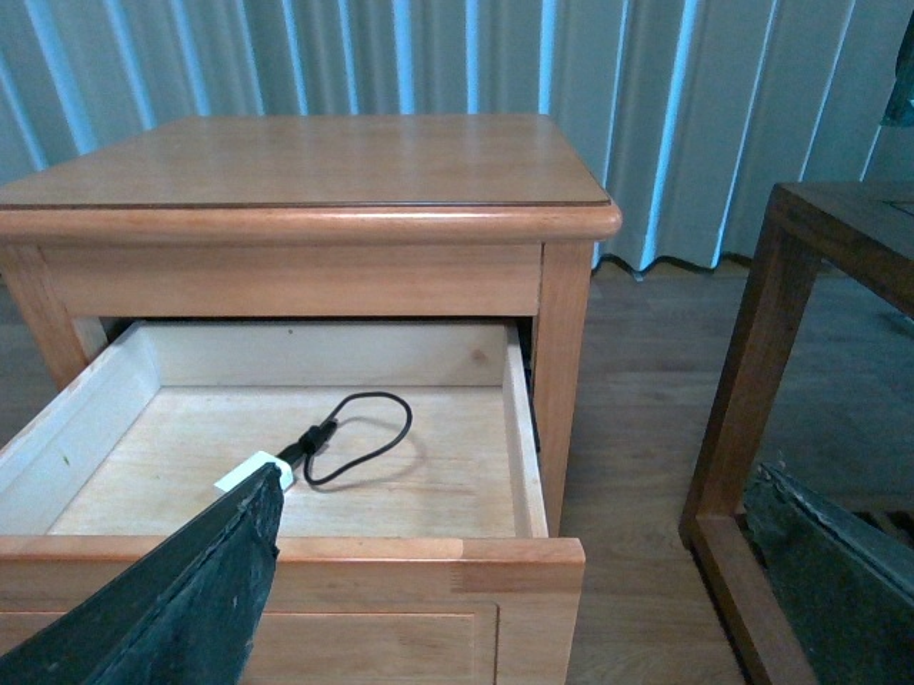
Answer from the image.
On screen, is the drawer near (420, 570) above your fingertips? No
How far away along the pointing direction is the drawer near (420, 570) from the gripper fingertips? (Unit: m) ~0.095 m
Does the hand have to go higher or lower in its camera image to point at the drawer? Down
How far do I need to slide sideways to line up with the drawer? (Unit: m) 0.025 m left
